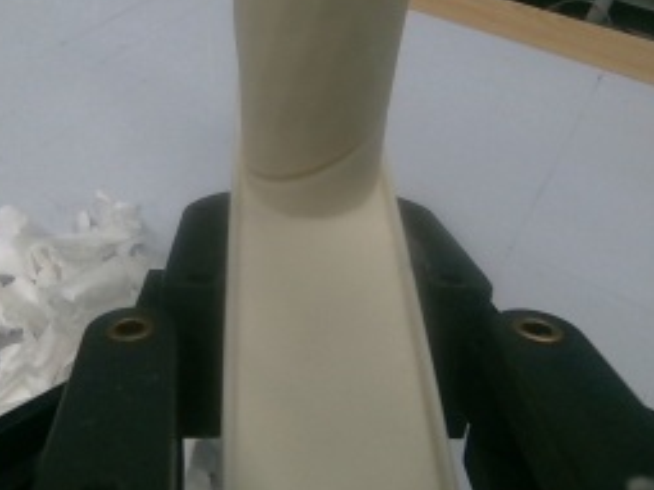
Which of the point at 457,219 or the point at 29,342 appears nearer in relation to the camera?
the point at 29,342

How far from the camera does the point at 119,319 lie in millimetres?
71

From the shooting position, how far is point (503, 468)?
0.07m

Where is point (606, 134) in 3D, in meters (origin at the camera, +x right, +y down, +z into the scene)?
(0.124, -0.050, 0.265)

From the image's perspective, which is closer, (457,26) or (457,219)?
(457,219)

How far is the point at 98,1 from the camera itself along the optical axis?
1.017 feet

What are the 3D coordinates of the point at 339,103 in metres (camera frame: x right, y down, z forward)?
(0.002, -0.021, 0.084)

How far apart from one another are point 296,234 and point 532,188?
6.66 inches

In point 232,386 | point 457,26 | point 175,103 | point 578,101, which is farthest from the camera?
point 457,26

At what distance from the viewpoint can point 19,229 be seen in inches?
6.51

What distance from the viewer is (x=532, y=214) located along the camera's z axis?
0.23 m

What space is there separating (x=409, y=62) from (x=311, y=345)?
0.24m

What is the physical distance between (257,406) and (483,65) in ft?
0.88

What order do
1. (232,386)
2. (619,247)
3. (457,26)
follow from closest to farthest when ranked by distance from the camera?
(232,386) → (619,247) → (457,26)

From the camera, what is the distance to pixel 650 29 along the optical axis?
1.43 metres

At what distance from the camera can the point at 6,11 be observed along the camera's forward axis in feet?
0.96

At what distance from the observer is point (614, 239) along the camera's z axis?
22.0 centimetres

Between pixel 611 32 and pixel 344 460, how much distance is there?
15.20 inches

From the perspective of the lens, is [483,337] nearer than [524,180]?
Yes

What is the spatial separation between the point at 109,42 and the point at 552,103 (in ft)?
0.74

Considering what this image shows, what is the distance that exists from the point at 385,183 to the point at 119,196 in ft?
0.46

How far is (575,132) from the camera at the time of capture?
0.870 feet

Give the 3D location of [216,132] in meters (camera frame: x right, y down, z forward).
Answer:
(-0.048, -0.049, 0.238)
